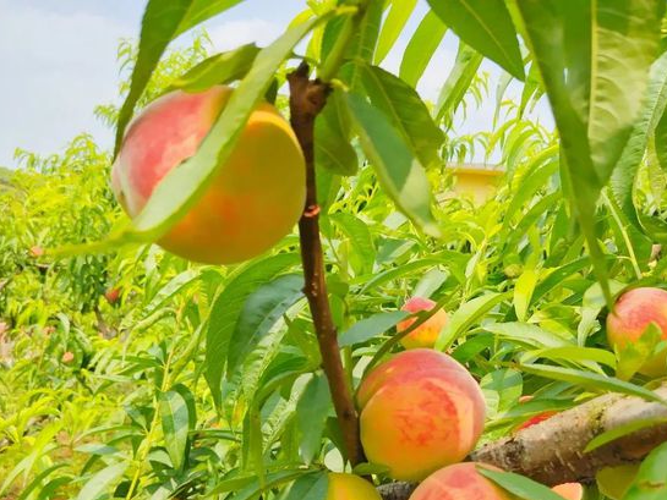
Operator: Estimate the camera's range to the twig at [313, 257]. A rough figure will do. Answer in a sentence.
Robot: It's about 467 millimetres away.
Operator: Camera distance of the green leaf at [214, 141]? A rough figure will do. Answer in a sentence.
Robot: It's 374 millimetres away.
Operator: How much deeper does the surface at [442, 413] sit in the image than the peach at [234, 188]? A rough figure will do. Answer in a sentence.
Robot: The gap is 150 millimetres.
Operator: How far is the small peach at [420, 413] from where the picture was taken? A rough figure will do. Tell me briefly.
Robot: 561 millimetres, roughly.
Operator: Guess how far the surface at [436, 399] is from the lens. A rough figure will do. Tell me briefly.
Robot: 567 millimetres, roughly.
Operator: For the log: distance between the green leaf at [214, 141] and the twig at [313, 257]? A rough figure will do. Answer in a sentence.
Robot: I get 105 millimetres.
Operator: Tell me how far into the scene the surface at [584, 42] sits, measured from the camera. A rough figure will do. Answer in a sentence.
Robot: Its depth is about 386 millimetres.
